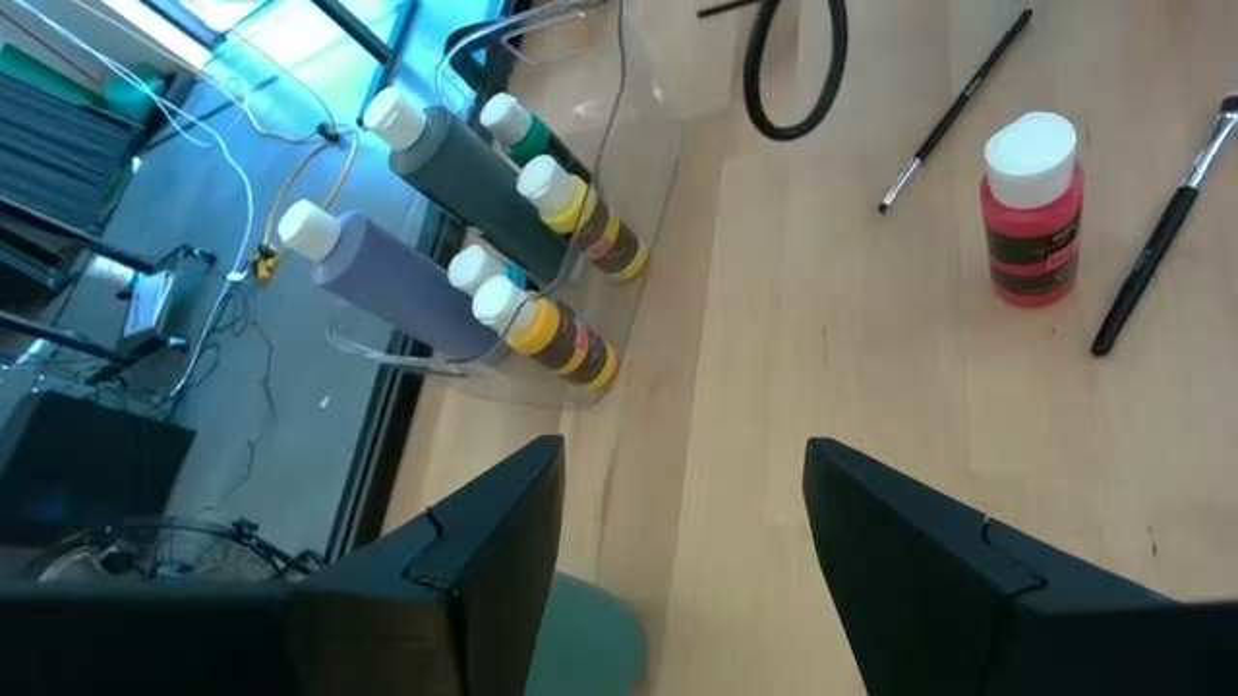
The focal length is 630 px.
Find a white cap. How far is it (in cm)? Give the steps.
Pixel: (1030, 147)
Opposite edges: (1031, 113), (1031, 207)
Size in the image = 207 - 113 = 94 px
Physical size ≈ 3.3 cm
Depth = focal length · physical size / size in the image = 630 · 3.3 / 94 = 22.1 cm
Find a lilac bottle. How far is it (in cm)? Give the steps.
Pixel: (372, 269)
Opposite edges: (368, 313), (411, 248)
Size in the image = √((411 - 368)² + (313 - 248)²) = 78 px
Physical size ≈ 4.7 cm
Depth = focal length · physical size / size in the image = 630 · 4.7 / 78 = 38.0 cm
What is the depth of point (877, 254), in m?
0.34
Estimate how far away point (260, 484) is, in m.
2.03
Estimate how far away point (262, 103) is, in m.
3.43
